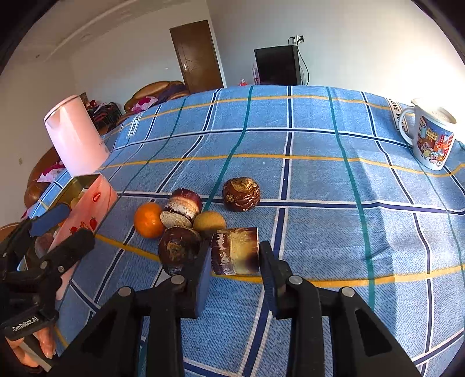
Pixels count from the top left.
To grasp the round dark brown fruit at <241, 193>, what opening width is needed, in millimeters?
37 millimeters
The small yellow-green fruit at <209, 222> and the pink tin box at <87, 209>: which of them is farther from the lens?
The pink tin box
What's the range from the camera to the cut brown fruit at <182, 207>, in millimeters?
151 millimeters
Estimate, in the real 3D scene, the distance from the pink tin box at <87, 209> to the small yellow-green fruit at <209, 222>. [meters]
0.185 meters
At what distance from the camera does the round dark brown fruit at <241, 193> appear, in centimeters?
16.4 centimeters
